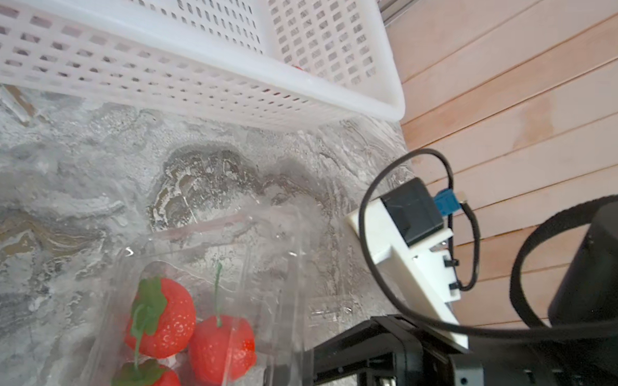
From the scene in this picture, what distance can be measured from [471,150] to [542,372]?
0.540 meters

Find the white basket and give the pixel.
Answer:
[141,54]

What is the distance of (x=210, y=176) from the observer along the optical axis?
26.5cm

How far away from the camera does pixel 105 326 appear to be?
0.168 meters

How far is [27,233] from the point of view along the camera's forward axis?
0.503 ft

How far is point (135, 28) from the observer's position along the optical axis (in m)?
0.119

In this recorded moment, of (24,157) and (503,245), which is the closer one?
(24,157)

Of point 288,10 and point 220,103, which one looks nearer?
point 220,103

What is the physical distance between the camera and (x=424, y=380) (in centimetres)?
18.2

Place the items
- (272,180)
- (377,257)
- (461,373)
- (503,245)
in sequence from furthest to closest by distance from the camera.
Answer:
(503,245) > (272,180) > (377,257) > (461,373)

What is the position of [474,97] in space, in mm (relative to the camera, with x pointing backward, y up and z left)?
(-680, 149, -277)

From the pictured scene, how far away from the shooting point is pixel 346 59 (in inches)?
13.16

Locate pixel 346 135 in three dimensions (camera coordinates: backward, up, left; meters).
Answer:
(-0.475, 0.066, -0.044)

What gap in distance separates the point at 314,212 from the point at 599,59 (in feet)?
1.654

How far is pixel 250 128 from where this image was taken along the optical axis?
323mm

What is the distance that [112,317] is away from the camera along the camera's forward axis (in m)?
0.172

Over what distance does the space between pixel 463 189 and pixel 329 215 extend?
394mm

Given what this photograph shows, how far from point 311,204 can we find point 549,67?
0.484m
